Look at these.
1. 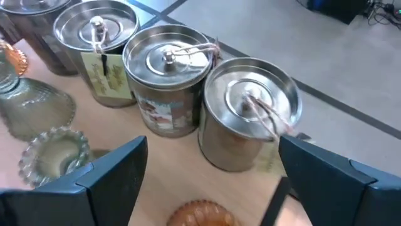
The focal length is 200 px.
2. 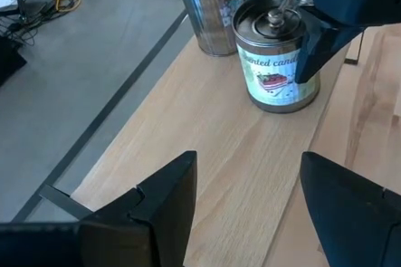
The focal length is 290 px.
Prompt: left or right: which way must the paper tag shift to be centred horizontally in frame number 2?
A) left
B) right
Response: A)

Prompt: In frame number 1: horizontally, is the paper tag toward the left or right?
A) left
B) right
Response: A)

